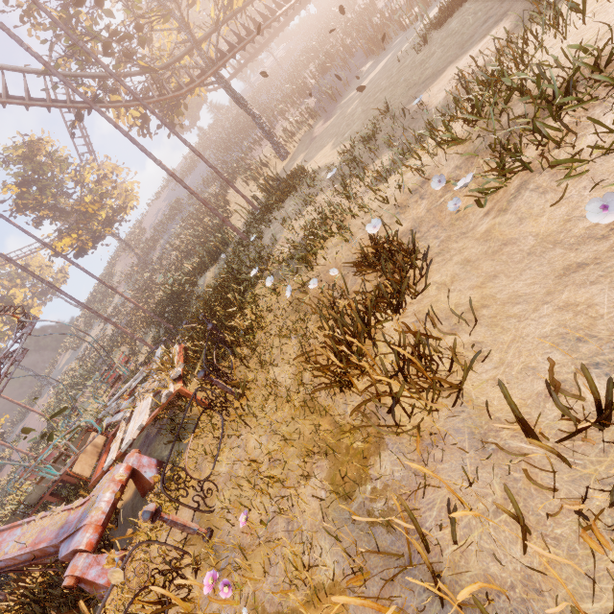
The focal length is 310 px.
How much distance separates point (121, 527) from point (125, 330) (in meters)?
10.2

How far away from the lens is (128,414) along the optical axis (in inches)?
286

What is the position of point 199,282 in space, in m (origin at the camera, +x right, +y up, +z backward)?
(-5.53, 1.25, -15.73)

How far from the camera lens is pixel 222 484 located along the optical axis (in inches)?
150

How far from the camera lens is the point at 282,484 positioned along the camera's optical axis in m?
2.75

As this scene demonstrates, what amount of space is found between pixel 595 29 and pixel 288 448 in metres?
5.33

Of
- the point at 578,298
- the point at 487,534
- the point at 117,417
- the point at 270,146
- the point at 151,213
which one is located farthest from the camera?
the point at 151,213

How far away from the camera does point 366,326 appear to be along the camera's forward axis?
11.1 ft

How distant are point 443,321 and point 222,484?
3243 mm

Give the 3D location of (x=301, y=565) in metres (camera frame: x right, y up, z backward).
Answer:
(-0.04, -1.95, -2.31)

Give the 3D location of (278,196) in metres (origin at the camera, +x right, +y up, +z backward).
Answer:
(-1.01, 3.94, -10.91)

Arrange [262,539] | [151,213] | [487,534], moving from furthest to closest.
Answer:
[151,213], [262,539], [487,534]

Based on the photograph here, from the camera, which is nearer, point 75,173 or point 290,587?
point 290,587

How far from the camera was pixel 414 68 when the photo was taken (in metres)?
9.03

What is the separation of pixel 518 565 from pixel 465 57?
8889mm

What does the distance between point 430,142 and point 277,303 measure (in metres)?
3.97

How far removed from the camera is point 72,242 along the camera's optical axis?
96.2ft

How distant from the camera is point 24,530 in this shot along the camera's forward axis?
528cm

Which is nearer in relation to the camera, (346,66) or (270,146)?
(346,66)

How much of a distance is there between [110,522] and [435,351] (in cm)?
632

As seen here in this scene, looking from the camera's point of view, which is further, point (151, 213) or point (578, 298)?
point (151, 213)

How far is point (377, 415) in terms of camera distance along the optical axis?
254cm

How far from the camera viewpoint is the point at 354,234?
17.7 feet
